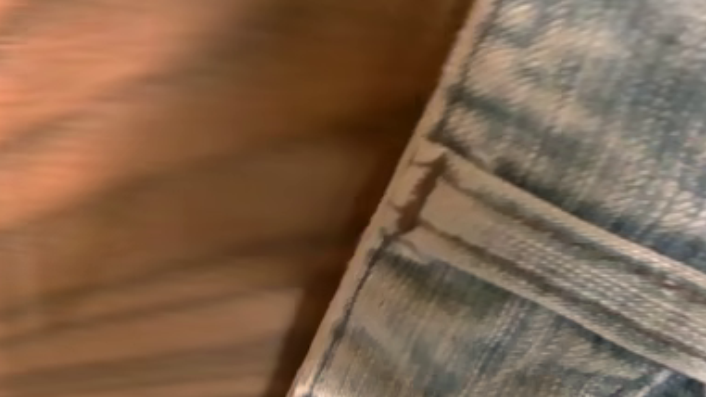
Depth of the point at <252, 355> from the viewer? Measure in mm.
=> Roughly 102 mm from the viewpoint.
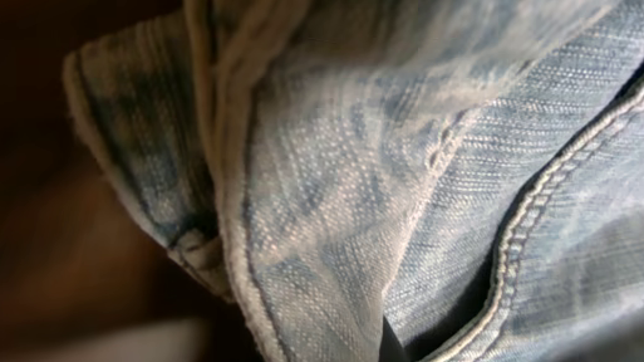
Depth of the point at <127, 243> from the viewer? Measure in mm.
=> Roughly 84 mm from the viewpoint.
